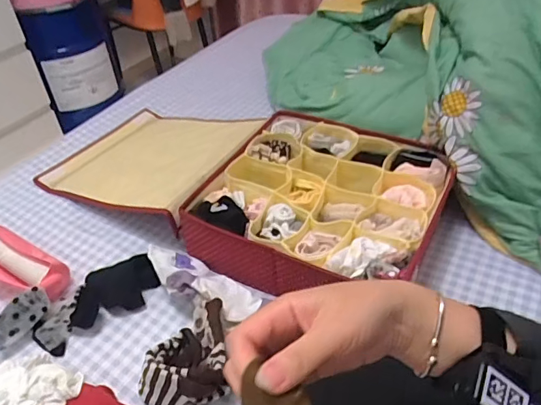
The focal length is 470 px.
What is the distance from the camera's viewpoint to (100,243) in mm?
786

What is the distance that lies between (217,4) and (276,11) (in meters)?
0.316

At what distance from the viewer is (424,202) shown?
28.41 inches

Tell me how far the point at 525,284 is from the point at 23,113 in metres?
1.647

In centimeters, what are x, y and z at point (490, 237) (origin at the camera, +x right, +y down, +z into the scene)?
(34.2, 5.4, 72.9)

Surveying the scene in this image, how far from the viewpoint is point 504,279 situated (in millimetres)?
692

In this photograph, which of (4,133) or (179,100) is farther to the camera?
(4,133)

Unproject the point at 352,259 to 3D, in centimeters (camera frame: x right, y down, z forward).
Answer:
(10.9, 7.6, 62.5)

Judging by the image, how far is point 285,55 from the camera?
1077 millimetres

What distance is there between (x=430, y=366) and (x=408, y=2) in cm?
89.3

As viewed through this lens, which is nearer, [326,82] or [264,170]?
[264,170]

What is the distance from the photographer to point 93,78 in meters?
1.831

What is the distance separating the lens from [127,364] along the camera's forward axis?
2.021ft

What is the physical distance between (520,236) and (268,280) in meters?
0.385

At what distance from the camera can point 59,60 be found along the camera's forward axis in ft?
5.653

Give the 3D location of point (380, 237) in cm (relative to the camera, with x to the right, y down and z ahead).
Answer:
(15.3, 4.9, 65.0)

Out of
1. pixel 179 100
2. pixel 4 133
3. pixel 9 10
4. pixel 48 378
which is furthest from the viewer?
pixel 4 133

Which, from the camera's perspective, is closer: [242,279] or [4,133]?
[242,279]

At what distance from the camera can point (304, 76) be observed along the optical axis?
3.303 feet

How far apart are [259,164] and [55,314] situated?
0.386 metres

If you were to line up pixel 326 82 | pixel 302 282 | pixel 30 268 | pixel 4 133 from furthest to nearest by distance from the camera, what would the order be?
1. pixel 4 133
2. pixel 326 82
3. pixel 30 268
4. pixel 302 282

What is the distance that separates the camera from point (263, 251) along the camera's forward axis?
0.635 m

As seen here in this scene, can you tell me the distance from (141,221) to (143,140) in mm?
260
